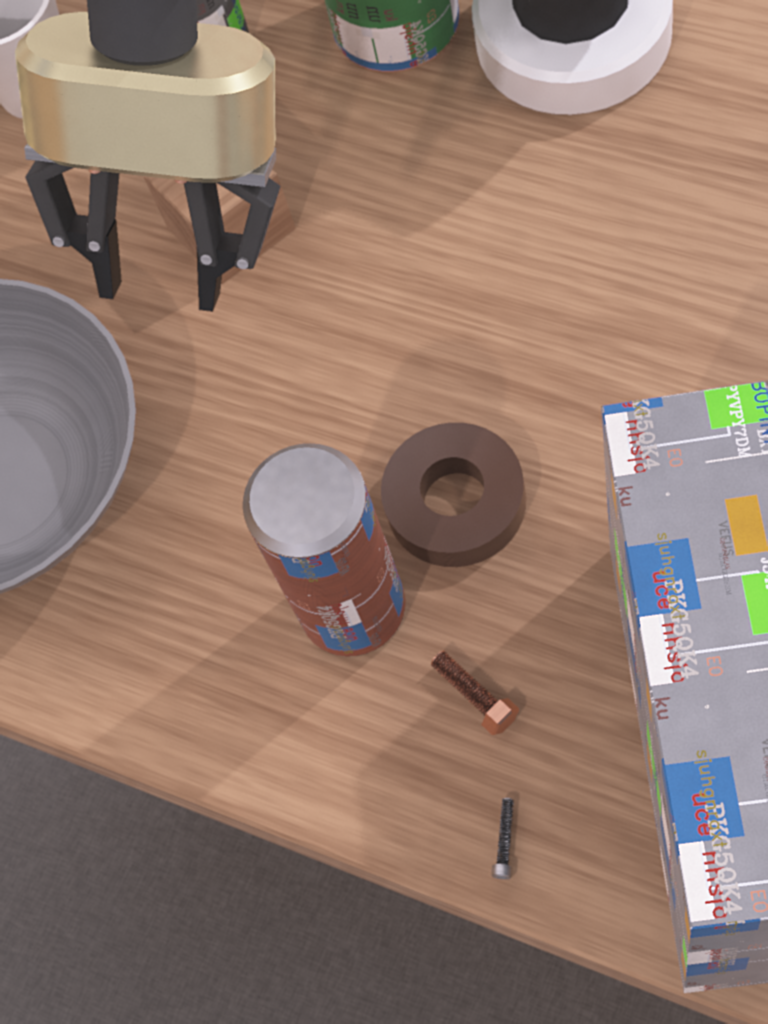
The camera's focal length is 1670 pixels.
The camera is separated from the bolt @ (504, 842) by 75.9 centimeters.
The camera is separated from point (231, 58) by 62.1 centimeters.
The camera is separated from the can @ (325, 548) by 69.5 centimeters.
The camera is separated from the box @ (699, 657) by 63.0 centimeters.
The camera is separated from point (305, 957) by 161.9 centimeters.
